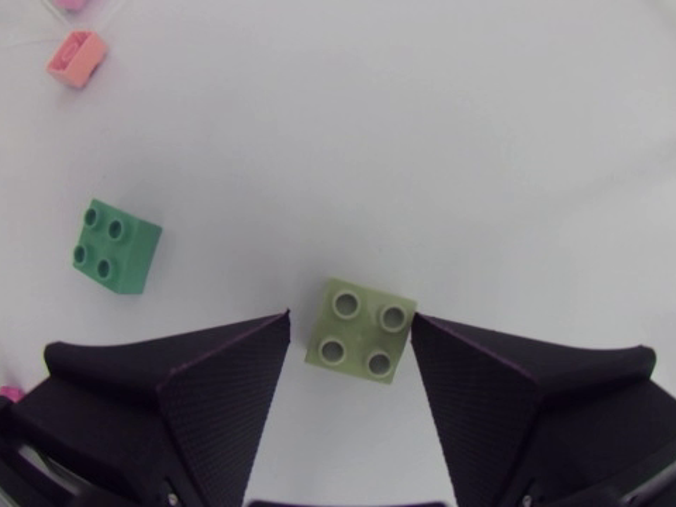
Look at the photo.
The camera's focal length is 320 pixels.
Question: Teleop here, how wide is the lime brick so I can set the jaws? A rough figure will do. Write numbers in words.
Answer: Thirty millimetres

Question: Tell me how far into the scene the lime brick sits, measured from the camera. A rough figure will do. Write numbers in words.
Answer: One hundred two millimetres

